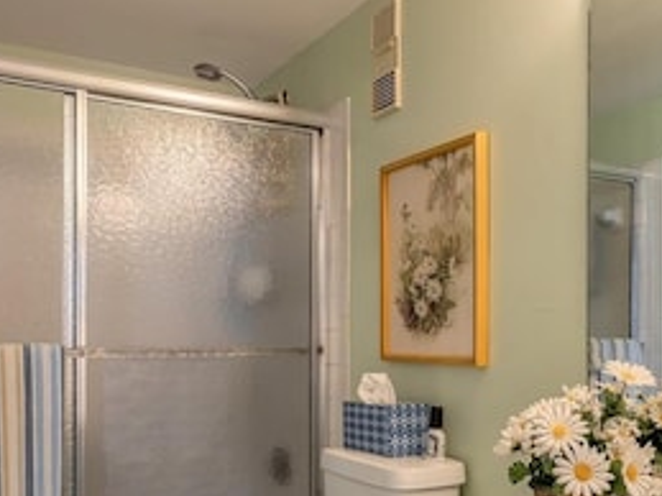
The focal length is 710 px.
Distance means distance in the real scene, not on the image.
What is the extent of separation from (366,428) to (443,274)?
44cm

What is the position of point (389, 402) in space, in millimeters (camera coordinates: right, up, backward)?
(163, -425, -1869)

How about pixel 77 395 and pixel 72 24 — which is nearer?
pixel 77 395

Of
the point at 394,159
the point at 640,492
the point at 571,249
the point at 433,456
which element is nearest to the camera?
the point at 640,492

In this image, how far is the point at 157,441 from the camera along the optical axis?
79.1 inches

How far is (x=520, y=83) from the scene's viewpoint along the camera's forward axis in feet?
5.22

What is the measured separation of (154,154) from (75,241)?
0.34 meters

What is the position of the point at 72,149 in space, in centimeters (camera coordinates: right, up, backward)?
(-68, 25, -201)

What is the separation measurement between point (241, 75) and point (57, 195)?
1086 millimetres

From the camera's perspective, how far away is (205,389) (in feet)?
6.88

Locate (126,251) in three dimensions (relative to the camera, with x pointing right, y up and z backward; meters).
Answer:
(-0.56, -0.02, -2.04)

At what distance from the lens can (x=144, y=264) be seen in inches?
81.0

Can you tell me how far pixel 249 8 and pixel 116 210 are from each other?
0.77 meters

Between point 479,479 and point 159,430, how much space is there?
36.9 inches

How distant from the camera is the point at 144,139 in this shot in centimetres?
210

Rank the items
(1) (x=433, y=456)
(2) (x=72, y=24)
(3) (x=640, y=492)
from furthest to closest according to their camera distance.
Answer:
(2) (x=72, y=24) > (1) (x=433, y=456) > (3) (x=640, y=492)

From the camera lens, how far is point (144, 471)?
199 centimetres

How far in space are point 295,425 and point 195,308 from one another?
0.49 m

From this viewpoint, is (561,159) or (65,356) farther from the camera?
(65,356)

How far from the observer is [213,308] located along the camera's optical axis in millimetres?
2131

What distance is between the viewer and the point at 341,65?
2.35 metres

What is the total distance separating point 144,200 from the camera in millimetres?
2077

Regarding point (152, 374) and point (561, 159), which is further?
point (152, 374)
